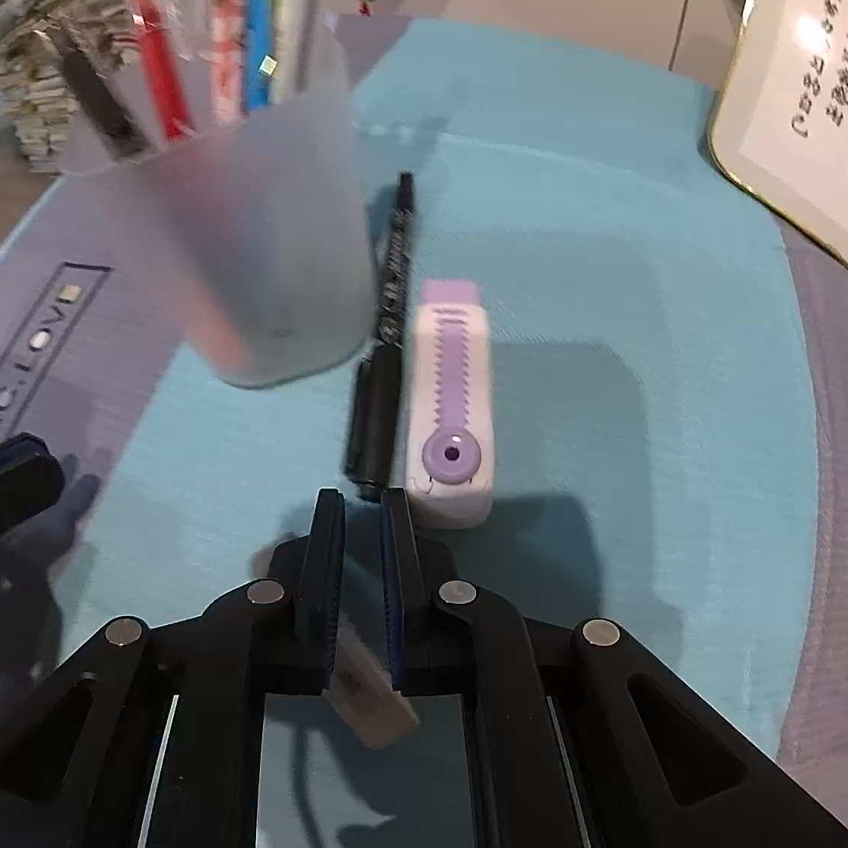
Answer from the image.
**Pick the farther one: the black marker or the white-and-purple utility knife.**
The black marker.

**I want to know how far the frosted plastic pen cup is from the camera. A rough figure will do.**
Around 4 inches.

**Can I get the width of the white-and-purple utility knife? A rough figure will do.**
Around 1 inch.

